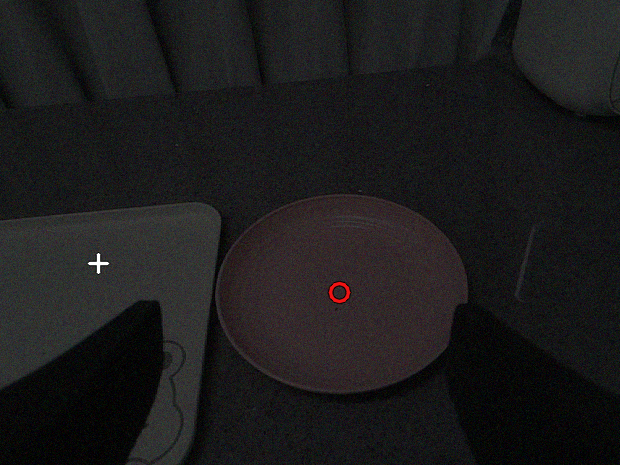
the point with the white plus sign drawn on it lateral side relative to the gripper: left
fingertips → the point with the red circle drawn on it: 28.7 cm
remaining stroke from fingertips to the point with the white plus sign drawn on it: 30.9 cm
